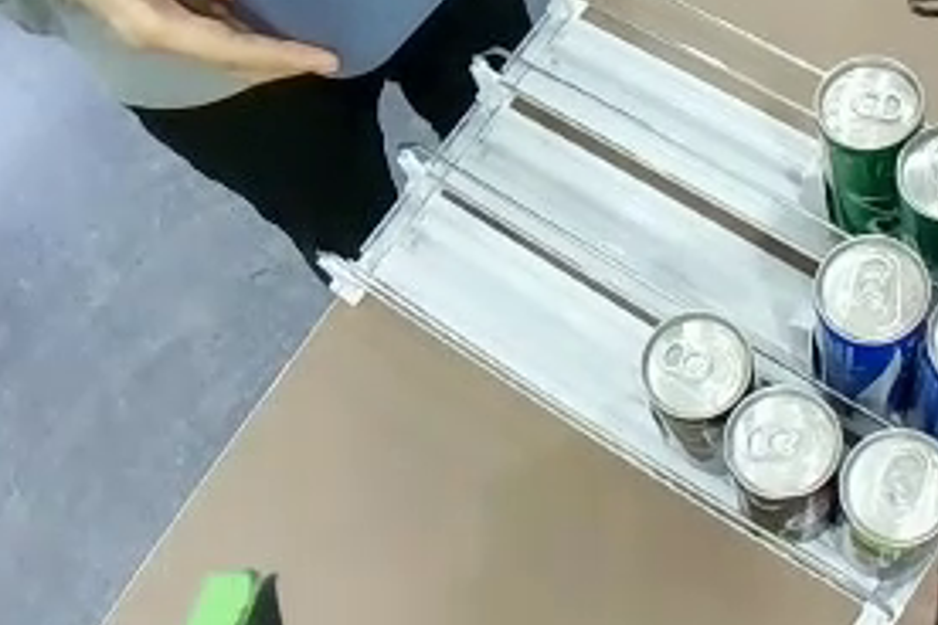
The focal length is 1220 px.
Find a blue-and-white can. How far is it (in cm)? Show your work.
Position in the image: (868, 290)
Opposite edges: (817, 326), (919, 326)
Size in the image = 919 - 817 = 102 px
Physical size ≈ 4.5 cm
Distance from the camera = focal length · physical size / size in the image = 1220 · 4.5 / 102 = 53.8 cm
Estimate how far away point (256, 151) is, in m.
0.90
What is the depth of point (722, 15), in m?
0.77
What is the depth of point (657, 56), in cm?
76.1
